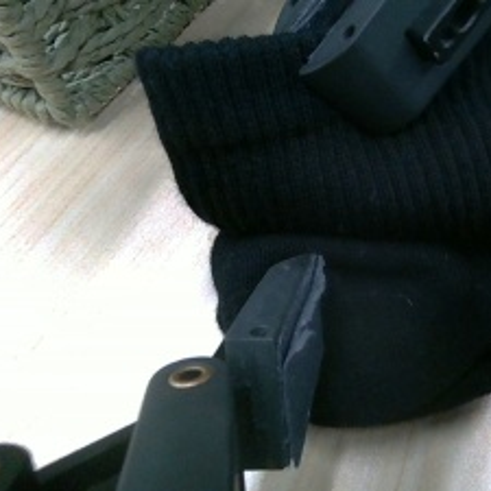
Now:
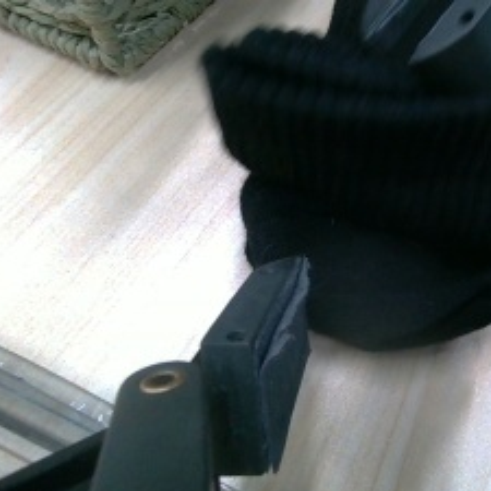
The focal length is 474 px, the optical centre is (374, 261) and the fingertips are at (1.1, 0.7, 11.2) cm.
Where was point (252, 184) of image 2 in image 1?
[222, 242]
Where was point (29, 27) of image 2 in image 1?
out of view
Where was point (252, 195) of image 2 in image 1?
[223, 255]
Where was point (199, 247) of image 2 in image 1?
[177, 310]
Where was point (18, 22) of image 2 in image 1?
out of view
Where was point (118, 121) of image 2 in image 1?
[73, 178]
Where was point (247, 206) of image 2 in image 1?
[218, 269]
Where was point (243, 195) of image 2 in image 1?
[213, 256]
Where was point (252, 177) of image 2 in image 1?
[221, 235]
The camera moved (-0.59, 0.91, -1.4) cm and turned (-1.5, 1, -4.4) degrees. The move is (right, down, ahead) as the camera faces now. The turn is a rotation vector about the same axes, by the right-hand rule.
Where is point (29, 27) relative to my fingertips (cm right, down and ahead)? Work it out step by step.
Same point in image 1: out of view, so can't triangulate
Depth by eye ≈ 13.7 cm
Right of the camera = (x − centre x) × depth / focal length = (29 − 374) × 13.7 / 474 = -10.0 cm
Down from the camera = (y − centre y) × depth / focal length = (27 − 261) × 13.7 / 474 = -6.8 cm
From the fingertips = (right, down, depth) − fingertips = (-10.0, -6.8, 13.7) − (1.1, 0.7, 11.2) = (-11.1, -7.5, 2.5) cm
If I closed now, would that point be between the fingertips? no
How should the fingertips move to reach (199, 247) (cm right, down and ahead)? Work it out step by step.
Same point in image 1: (177, 310)
Lens distortion: small
Corrected for the turn = (177, 310) rotated by (1.5, -1, 4.4) degrees = (165, 282)
Parallax in y = 282 − 247 = 35 px
Pixels from centre = 282 − 261 = 21 px
Depth = (focal length × move down − pixels from centre × move ahead) / parallax = (474 × 0.91 − 21 × (-1.4)) / 35 = (431.34 − (-29.4)) / 35 = 460.74 / 35 = 13.2 cm
Right of the camera = (x − centre x) × depth / focal length = (199 − 374) × 13.2 / 474 = -4.9 cm
Down from the camera = (y − centre y) × depth / focal length = (247 − 261) × 13.2 / 474 = -0.4 cm
From the fingertips = (right, down, depth) − fingertips = (-4.9, -0.4, 13.2) − (1.1, 0.7, 11.2) = (-6.0, -1.1, 2.0) cm
If I closed now, would that point be between the fingertips? no
